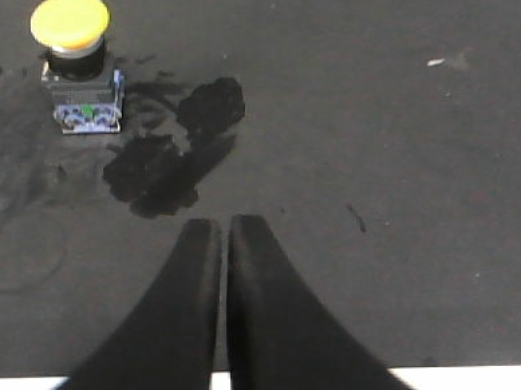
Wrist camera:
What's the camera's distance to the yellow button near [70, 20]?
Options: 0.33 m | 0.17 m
0.33 m
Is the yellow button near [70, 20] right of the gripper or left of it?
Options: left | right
left
